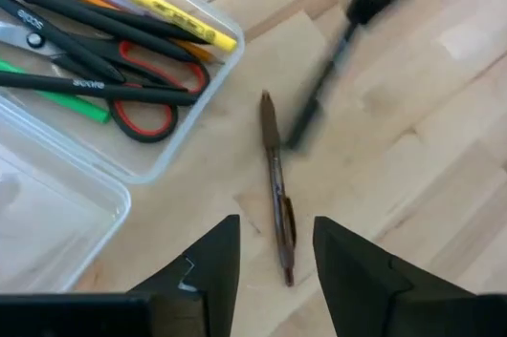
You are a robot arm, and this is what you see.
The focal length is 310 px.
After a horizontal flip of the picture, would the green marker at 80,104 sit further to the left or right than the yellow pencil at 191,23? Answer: Right.
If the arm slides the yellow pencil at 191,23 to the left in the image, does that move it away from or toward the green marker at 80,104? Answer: Toward.
